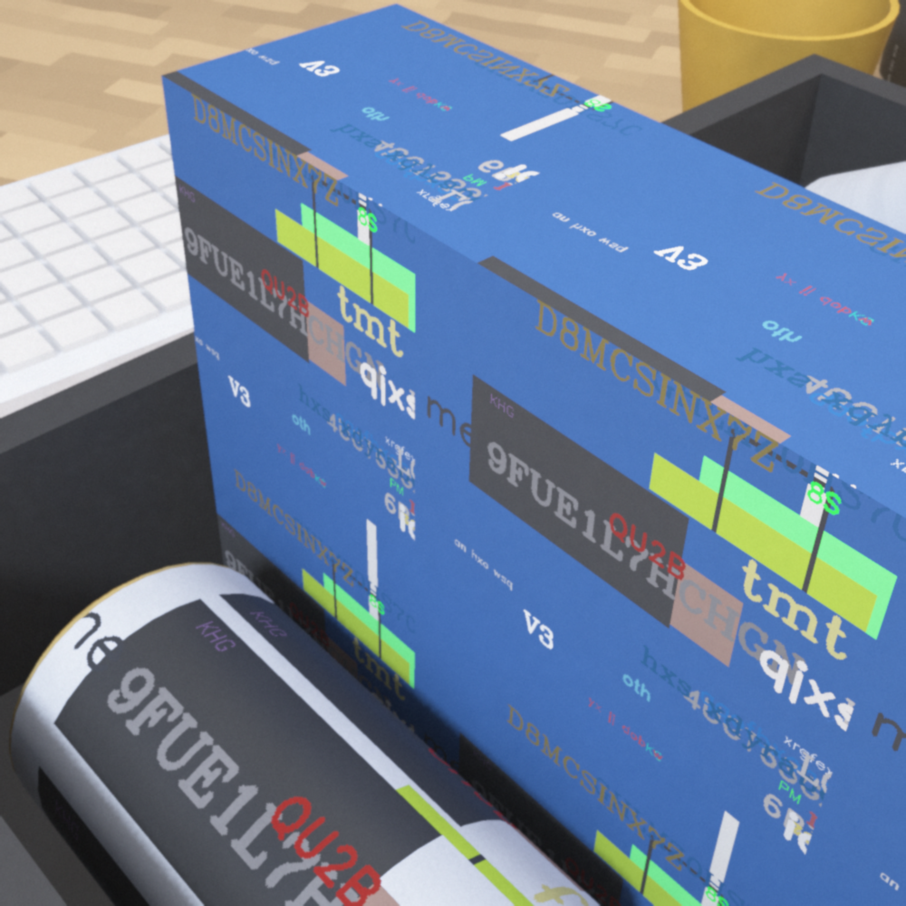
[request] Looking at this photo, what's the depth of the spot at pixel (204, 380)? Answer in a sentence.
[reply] I'd say 30 cm.
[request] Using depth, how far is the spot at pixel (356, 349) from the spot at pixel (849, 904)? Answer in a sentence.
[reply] My estimate is 13 cm.
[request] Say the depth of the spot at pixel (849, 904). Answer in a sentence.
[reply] It's roughly 20 cm from the lens.
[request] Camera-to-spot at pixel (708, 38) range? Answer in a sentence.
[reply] The depth is 49 cm.
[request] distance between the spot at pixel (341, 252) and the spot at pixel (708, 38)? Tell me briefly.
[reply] Looks like 30 cm.
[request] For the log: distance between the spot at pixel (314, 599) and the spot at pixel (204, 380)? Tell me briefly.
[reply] Best guess: 6 cm.
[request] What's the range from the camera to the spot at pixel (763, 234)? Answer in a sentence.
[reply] It's roughly 21 cm from the lens.
